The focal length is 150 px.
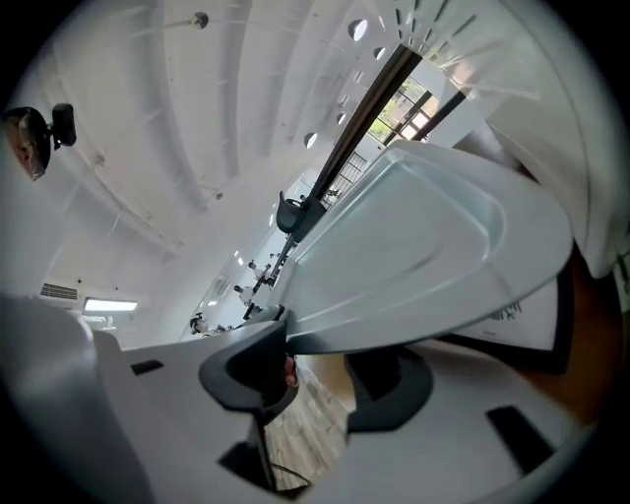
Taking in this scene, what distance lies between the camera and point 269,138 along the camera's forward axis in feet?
12.194

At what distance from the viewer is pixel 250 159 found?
3.736 m

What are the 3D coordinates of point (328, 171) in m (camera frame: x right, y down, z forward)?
(0.067, -0.359, 0.648)

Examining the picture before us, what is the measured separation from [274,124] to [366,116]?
4604 mm

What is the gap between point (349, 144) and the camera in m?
0.503

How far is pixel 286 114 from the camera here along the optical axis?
3509 millimetres

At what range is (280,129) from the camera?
12.337 ft

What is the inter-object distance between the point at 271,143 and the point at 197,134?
92.96 inches

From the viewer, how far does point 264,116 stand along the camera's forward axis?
304.3 centimetres

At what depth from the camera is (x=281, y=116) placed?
3428 millimetres

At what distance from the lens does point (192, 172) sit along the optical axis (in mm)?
2441

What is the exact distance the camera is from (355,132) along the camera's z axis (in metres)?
0.453

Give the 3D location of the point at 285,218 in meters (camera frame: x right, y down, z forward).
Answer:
(-0.168, -0.181, 0.866)

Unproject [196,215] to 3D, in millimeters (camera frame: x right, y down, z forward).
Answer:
(-3030, -855, 3186)
